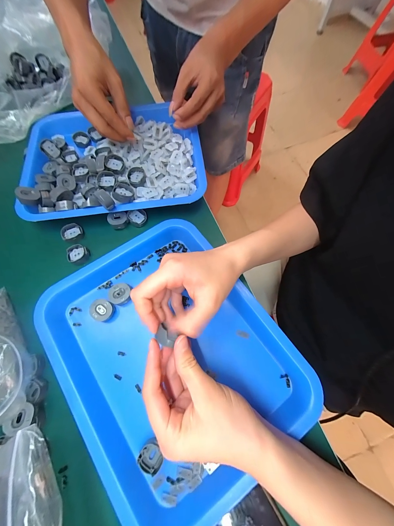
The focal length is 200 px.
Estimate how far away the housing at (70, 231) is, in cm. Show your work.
Opposite edges: (60, 232), (83, 232)
Actual span: about 3.5 cm
Apparent span = 83 - 60 = 23 px
Distance = focal length * actual span / apparent span = 200 * 3.5 / 23 = 30.4 cm
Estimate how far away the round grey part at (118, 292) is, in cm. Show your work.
Opposite edges: (108, 294), (130, 294)
Actual span: about 2.9 cm
Apparent span = 130 - 108 = 22 px
Distance = focal length * actual span / apparent span = 200 * 2.9 / 22 = 26.4 cm
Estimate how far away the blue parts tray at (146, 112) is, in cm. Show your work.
Opposite edges: (21, 170), (201, 149)
Actual span: about 29.7 cm
Apparent span = sqrt((201 - 21)^2 + (170 - 149)^2) = 181 px
Distance = focal length * actual span / apparent span = 200 * 29.7 / 181 = 32.8 cm
